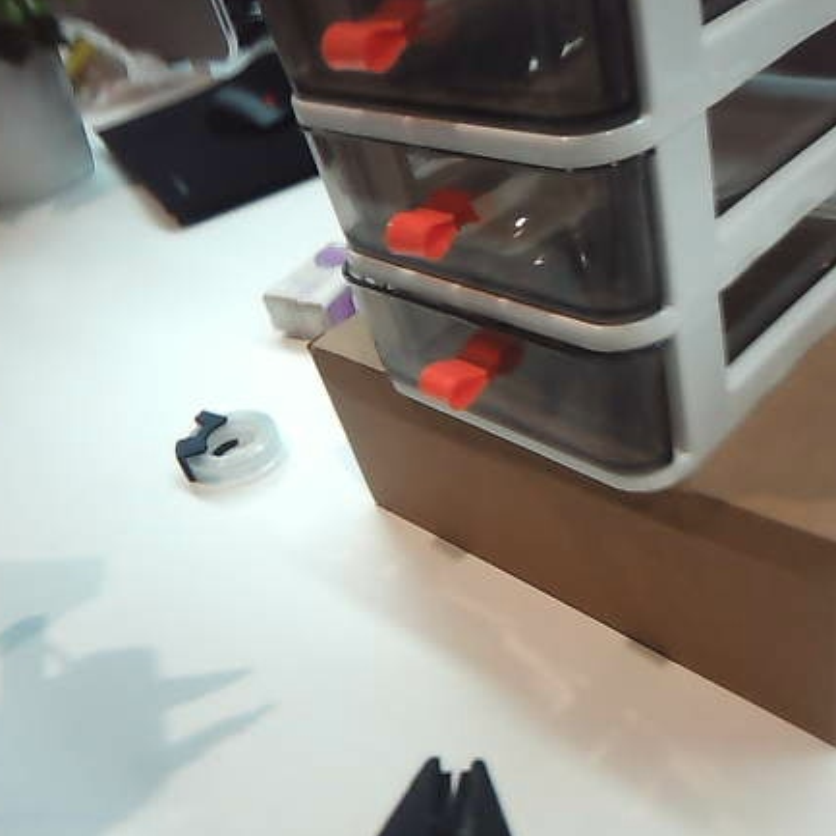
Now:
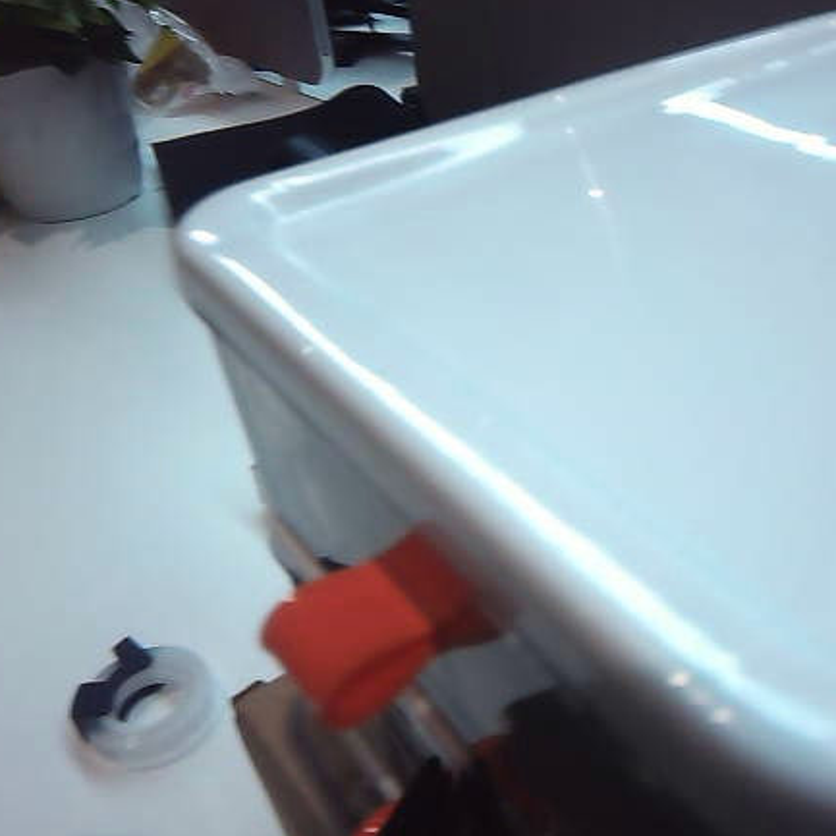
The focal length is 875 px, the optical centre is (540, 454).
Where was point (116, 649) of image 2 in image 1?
[197, 419]
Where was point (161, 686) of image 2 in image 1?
[237, 441]
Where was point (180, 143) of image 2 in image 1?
[118, 123]
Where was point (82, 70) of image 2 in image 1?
[27, 59]
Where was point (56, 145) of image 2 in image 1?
[16, 132]
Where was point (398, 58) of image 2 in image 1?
hidden
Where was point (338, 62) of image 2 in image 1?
[241, 42]
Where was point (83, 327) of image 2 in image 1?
[82, 264]
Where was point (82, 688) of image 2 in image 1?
[180, 443]
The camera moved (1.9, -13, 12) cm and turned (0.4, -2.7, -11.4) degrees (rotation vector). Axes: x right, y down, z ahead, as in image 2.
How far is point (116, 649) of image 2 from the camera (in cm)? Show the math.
Match in image 1: (197, 419)
Lens distortion: small
With the camera's turn undone = (197, 419) rotated by (-0.4, 2.7, 11.4) degrees = (256, 364)
Parallax in y = 364 − 649 = -285 px
Pixels from centre = 364 − 454 = -90 px
Depth = (focal length × move down − pixels from centre × move ahead) / parallax = (875 × (-13) − (-90) × 12) / (-285) = (-11375 − (-1080)) / (-285) = -10295 / (-285) = 36.1 cm
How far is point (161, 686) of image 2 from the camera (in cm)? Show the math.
Match in image 1: (237, 441)
Lens distortion: small
With the camera's turn undone = (237, 441) rotated by (-0.4, 2.7, 11.4) degrees = (290, 393)
Parallax in y = 393 − 686 = -293 px
Pixels from centre = 393 − 454 = -61 px
Depth = (focal length × move down − pixels from centre × move ahead) / parallax = (875 × (-13) − (-61) × 12) / (-293) = (-11375 − (-732)) / (-293) = -10643 / (-293) = 36.3 cm
